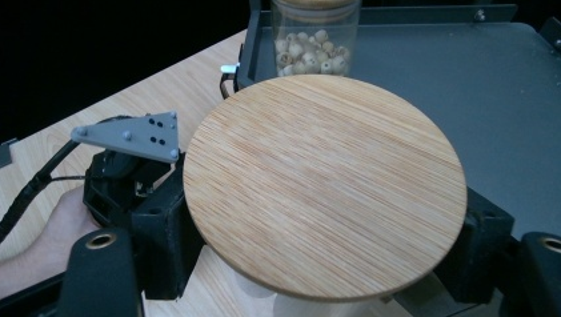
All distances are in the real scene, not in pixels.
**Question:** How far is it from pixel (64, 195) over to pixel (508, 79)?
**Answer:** roughly 411mm

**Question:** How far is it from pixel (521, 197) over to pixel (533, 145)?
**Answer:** roughly 52mm

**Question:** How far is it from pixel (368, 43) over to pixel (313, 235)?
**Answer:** roughly 289mm

